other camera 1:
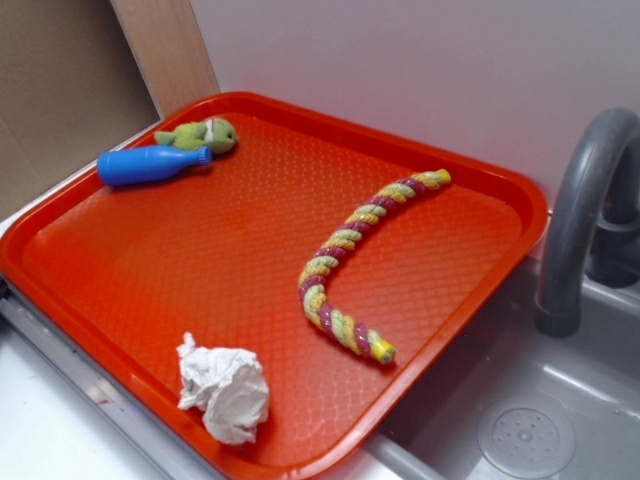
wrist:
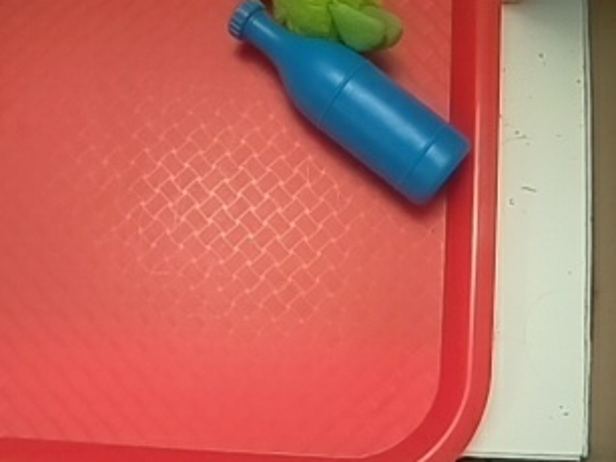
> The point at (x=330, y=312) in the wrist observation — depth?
28.6 centimetres
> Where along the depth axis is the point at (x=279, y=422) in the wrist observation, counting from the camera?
27.5 centimetres
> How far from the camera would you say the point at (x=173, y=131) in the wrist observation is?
30.0 centimetres
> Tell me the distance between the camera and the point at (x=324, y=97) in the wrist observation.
28.3 centimetres
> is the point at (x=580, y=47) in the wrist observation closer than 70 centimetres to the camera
yes
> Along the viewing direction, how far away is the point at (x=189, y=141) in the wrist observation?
30.0 centimetres
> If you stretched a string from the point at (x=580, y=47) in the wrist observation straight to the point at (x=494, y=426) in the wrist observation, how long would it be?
18.0 centimetres
